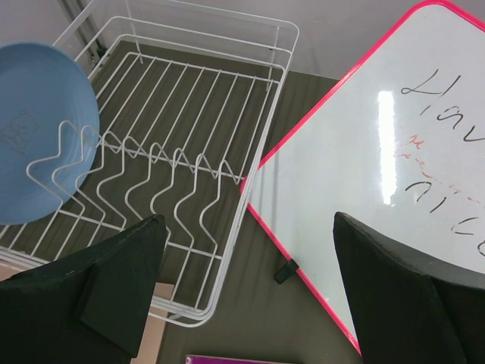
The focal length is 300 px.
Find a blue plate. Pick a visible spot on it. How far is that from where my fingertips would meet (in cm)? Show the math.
Where the fingertips would meet: at (248, 220), depth ≈ 14.9 cm
Blue plate: at (46, 91), depth ≈ 33.9 cm
Ahead = object depth − fingertip depth = 33.9 − 14.9 = 19.0 cm
Right of the fingertips ≈ -23.3 cm
Down from the fingertips ≈ -12.5 cm
Distance = √(ahead² + right² + down²) = √(19.0² + (-23.3)² + (-12.5)²) = 32.6 cm
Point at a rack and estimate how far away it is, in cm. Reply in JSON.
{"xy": [180, 138], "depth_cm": 44.5}
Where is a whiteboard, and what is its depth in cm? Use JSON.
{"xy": [388, 152], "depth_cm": 30.3}
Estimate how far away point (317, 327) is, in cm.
33.2
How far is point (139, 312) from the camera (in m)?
0.11
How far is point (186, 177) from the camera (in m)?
0.42
